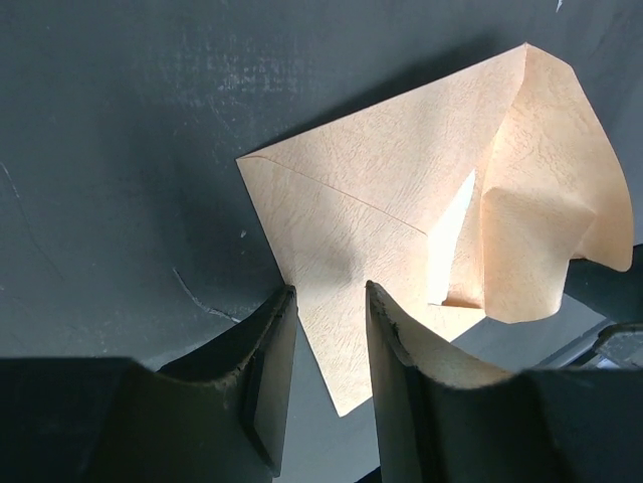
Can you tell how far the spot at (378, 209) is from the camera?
15.4 centimetres

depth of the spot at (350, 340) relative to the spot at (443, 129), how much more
3.5 centimetres

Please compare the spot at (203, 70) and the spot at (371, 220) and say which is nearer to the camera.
the spot at (203, 70)

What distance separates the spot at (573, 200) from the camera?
17.7 centimetres

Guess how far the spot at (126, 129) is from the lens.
9.5 centimetres

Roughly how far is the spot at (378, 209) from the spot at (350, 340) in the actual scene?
6.8 centimetres

